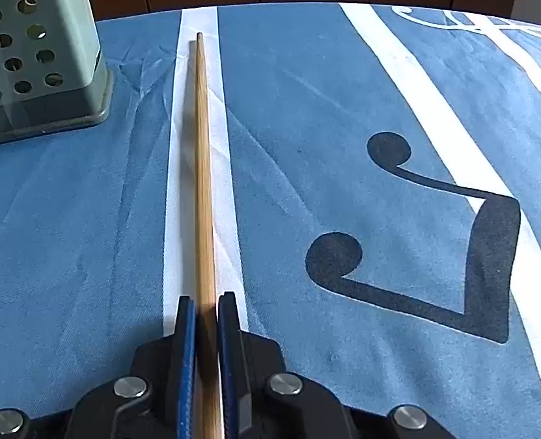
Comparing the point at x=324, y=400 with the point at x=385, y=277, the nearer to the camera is the point at x=324, y=400.
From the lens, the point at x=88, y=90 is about 0.187 m away.
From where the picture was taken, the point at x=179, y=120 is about 0.202 m away.
